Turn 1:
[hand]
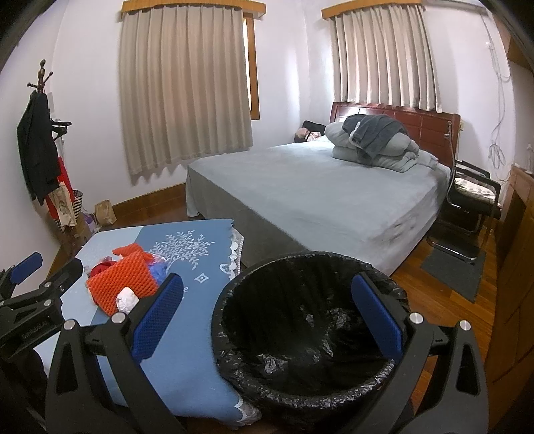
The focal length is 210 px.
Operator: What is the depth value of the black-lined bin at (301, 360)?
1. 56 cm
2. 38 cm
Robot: 2
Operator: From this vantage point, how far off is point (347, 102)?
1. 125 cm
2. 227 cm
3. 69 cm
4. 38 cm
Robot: 2
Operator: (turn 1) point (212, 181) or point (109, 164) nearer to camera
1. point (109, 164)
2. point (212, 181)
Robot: 2
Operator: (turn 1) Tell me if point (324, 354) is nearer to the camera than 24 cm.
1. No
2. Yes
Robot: 1
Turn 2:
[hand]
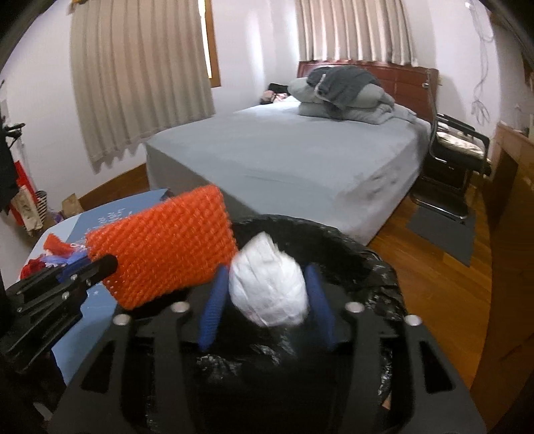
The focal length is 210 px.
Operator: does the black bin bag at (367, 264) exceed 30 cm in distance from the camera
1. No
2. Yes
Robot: 1
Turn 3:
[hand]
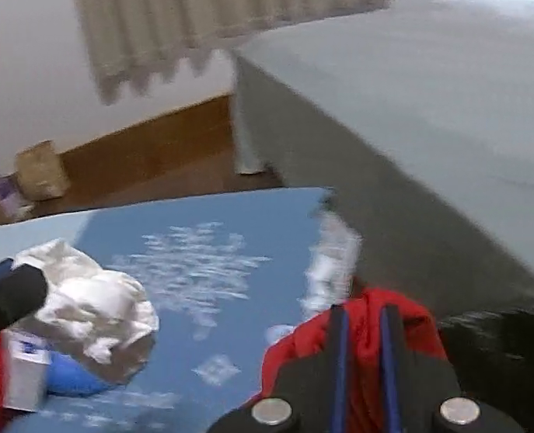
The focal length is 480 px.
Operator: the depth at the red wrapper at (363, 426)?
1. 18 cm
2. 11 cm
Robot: 2
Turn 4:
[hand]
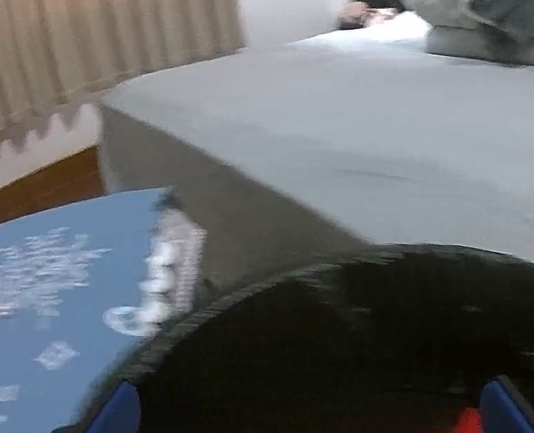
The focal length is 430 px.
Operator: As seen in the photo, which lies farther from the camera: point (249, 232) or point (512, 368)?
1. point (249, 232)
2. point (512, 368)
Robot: 1
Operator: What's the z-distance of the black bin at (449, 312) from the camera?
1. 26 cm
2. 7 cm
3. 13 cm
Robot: 1
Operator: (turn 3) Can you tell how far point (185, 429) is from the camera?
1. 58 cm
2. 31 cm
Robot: 2
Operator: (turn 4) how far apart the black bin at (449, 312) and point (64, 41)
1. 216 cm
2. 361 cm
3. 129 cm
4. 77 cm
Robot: 1
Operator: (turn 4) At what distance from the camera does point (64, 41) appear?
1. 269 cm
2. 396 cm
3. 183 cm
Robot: 3
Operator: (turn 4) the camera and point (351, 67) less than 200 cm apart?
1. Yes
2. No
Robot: 1
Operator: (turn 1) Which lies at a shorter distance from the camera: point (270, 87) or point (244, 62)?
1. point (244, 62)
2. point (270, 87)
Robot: 1
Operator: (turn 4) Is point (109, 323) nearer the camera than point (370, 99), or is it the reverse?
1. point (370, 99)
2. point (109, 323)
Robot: 2
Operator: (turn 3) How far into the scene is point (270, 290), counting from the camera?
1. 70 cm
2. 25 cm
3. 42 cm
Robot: 3
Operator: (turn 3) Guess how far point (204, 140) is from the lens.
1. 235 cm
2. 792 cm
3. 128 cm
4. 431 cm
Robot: 1
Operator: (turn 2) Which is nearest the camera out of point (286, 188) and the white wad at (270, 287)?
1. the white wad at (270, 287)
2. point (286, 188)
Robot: 1
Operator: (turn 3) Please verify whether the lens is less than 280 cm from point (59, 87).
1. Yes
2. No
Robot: 1
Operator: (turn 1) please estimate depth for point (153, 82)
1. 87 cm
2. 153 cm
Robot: 2
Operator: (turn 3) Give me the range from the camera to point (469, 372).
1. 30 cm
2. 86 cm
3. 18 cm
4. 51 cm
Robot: 1
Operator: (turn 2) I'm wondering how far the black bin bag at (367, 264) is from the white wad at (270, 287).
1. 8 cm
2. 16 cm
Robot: 2
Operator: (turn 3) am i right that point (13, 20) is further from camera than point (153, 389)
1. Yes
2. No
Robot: 1
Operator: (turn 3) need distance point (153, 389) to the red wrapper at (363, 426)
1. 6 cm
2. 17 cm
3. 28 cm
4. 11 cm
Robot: 3
